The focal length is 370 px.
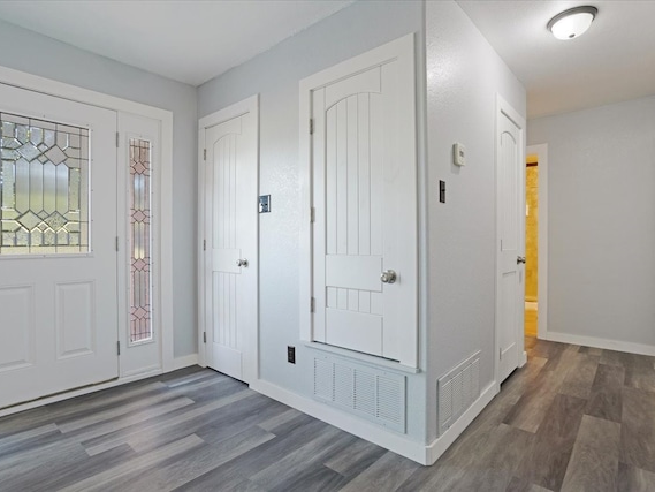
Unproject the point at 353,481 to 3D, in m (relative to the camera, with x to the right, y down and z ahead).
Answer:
(0.12, 1.09, 1.73)

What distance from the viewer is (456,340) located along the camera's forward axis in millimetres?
2199

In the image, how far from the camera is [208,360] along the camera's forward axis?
3.25 meters

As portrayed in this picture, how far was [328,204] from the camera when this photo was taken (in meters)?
2.31

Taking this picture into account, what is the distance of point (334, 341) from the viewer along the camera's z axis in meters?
2.28

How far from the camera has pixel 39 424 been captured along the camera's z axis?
7.24 feet

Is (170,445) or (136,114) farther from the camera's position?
(136,114)

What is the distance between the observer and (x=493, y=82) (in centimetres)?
273

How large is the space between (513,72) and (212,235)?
9.44 ft

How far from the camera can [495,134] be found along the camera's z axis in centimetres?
274

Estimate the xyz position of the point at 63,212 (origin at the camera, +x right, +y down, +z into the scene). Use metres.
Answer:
(-1.87, -0.24, 2.57)

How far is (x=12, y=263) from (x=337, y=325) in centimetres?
214

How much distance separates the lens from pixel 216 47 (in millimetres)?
2674

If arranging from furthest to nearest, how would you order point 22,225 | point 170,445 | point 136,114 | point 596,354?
1. point 596,354
2. point 136,114
3. point 22,225
4. point 170,445

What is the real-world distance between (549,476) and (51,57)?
3.88m

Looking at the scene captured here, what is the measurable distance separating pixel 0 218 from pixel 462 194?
2.90m

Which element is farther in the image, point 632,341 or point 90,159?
point 632,341

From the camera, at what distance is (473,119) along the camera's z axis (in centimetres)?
242

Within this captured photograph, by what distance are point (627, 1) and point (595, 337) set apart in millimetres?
3185

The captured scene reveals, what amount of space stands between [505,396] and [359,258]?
160 centimetres

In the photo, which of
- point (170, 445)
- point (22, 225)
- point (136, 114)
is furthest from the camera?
point (136, 114)

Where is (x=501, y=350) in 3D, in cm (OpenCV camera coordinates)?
(133, 80, 291)

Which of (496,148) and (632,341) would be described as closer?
(496,148)
